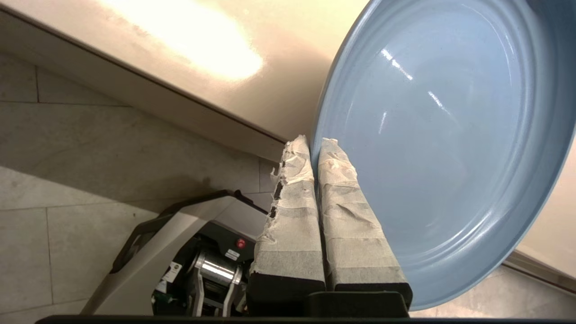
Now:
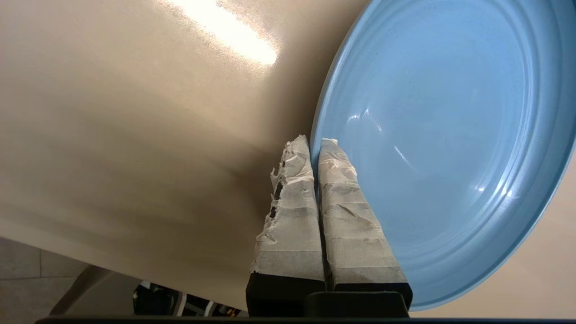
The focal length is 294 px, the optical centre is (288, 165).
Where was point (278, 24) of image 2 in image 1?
out of view
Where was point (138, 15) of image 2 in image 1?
out of view
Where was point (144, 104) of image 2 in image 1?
out of view
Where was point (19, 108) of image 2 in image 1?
out of view
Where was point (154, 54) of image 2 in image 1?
out of view
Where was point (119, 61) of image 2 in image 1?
out of view
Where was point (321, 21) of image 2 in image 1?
out of view
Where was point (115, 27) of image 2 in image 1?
out of view
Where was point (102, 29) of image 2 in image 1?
out of view
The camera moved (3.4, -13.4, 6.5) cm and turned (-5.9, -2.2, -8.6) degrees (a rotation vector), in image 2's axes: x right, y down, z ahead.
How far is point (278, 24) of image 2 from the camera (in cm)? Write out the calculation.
In image 1: out of view, so can't triangulate
Depth ≈ 13.7 cm
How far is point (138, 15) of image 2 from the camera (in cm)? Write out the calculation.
In image 1: out of view, so can't triangulate
Depth ≈ 11.9 cm
